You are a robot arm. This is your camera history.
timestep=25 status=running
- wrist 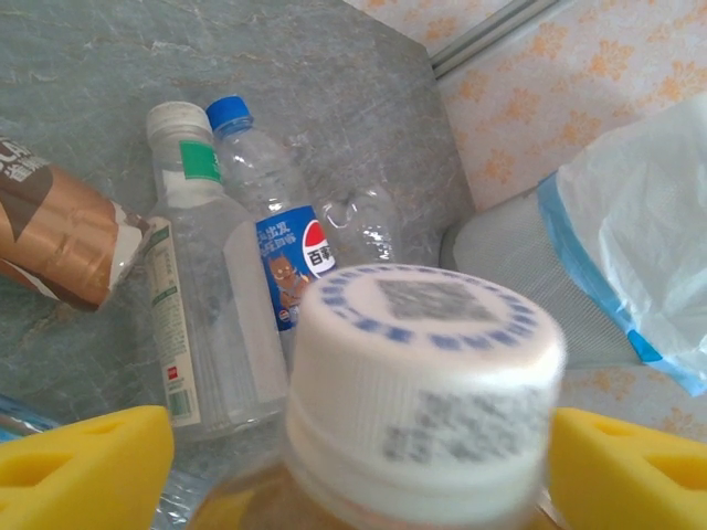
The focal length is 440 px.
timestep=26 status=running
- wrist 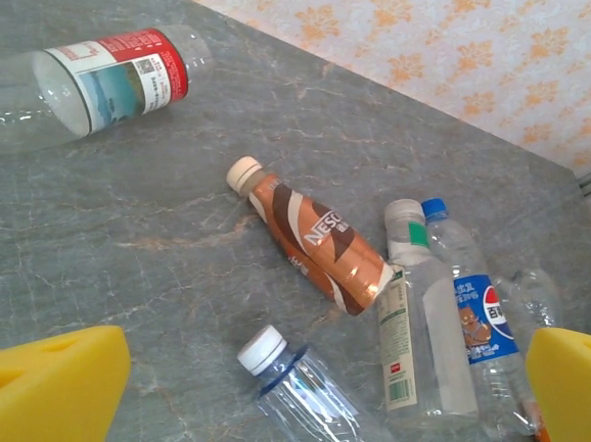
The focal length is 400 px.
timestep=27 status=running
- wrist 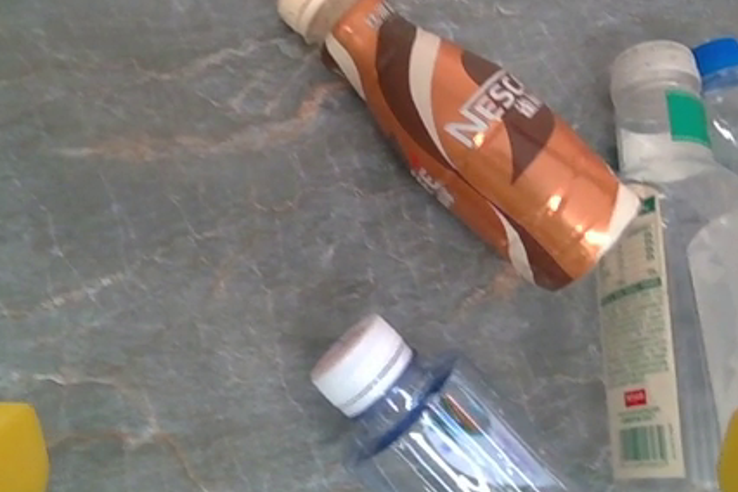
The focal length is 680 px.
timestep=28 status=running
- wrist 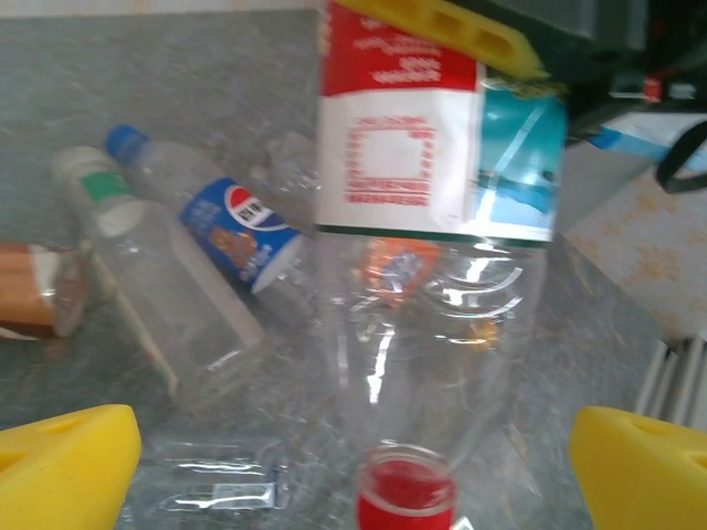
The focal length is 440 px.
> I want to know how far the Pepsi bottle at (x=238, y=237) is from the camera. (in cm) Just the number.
31.5
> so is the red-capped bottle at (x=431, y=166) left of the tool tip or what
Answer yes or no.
no
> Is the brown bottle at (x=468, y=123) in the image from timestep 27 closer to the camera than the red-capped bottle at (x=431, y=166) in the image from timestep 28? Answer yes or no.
no
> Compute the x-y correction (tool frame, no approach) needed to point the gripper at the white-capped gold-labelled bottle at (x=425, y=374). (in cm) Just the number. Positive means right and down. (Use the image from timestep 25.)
(+1.0, -3.3)
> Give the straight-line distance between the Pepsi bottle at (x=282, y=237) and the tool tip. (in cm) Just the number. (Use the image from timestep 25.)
21.7
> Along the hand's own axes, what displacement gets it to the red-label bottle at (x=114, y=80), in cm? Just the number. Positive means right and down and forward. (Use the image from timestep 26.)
(-15.8, -2.2, +23.0)
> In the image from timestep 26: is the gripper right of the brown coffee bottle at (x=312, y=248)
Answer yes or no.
yes
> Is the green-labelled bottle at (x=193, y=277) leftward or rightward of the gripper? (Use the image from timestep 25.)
left
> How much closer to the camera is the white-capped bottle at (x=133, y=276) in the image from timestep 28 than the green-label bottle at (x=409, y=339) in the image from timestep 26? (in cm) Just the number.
5.6
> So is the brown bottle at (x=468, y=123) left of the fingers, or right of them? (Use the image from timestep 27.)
right
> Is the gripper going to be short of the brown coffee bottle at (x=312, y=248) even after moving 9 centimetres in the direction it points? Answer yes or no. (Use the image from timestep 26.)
yes
